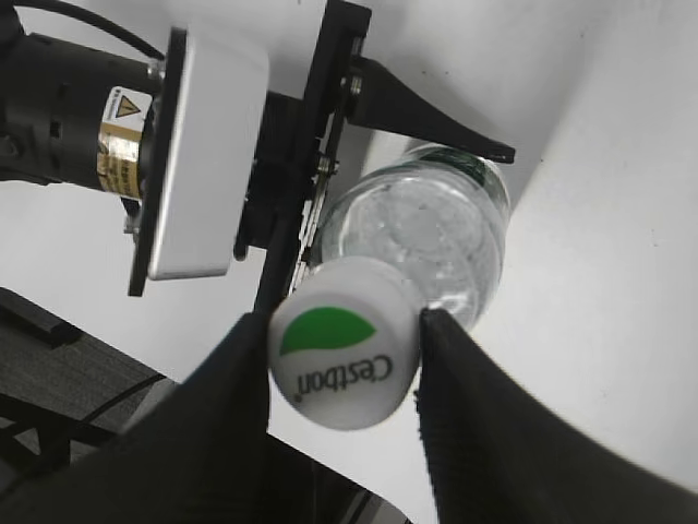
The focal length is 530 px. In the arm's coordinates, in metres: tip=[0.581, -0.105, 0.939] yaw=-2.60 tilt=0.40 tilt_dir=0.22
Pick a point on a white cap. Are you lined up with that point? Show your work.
White cap: pixel (344, 354)
Going straight down, the gripper lands at: (346, 354)
Gap right in the image ≈ 0.005 m
Gap up in the image ≈ 0.008 m
Image right, in the arm's axes = (cos(yaw), sin(yaw)) = (cos(-2.60), sin(-2.60)) = (-0.857, -0.516)
Image up, in the arm's axes = (-sin(yaw), cos(yaw)) = (0.516, -0.857)
Move = gap right × image right + gap up × image up = 0.005 × (-0.857, -0.516) + 0.008 × (0.516, -0.857) = (0.000, -0.009) m
Goal = tip + move = (0.581, -0.105) + (0.000, -0.009) = (0.581, -0.114) m
Length of the move = √(0.000² + (-0.009)²) = 0.009 m
Lined up (within 0.02 m)? 0.009 < 0.02, so yes
